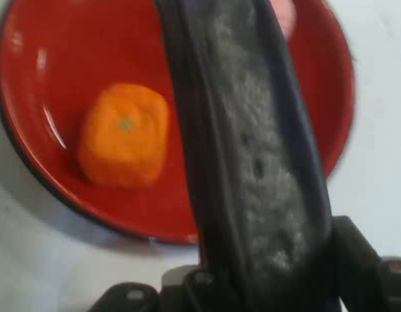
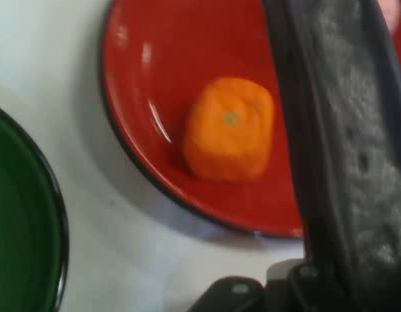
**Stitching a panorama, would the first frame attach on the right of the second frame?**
Yes.

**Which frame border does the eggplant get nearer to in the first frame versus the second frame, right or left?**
Left.

